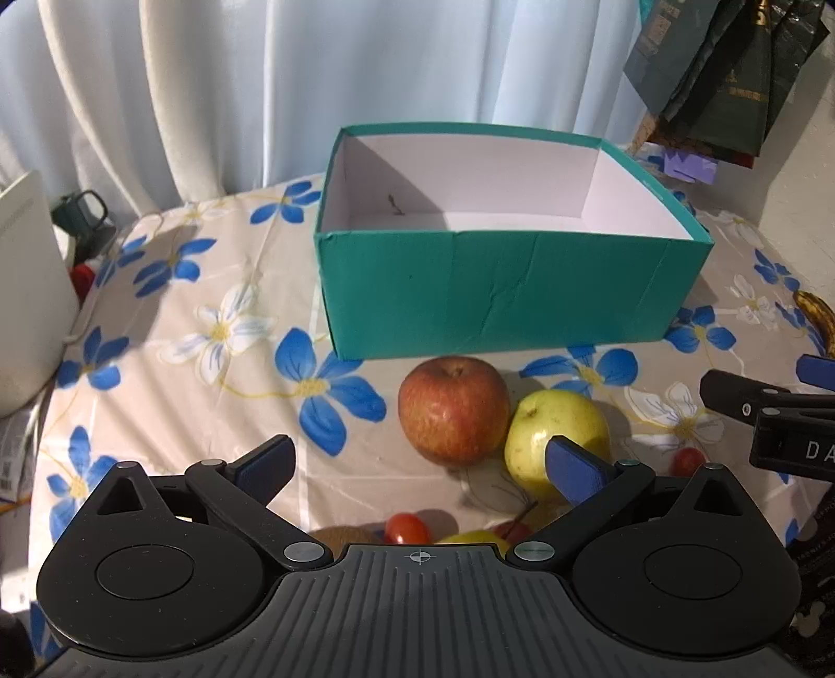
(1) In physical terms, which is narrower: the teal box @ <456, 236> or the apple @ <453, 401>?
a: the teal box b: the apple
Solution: b: the apple
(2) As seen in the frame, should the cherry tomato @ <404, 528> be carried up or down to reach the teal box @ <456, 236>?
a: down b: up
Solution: b: up
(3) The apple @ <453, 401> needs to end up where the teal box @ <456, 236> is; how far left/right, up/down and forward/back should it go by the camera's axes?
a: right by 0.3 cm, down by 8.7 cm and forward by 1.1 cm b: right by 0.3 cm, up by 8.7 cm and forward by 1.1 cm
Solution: b: right by 0.3 cm, up by 8.7 cm and forward by 1.1 cm
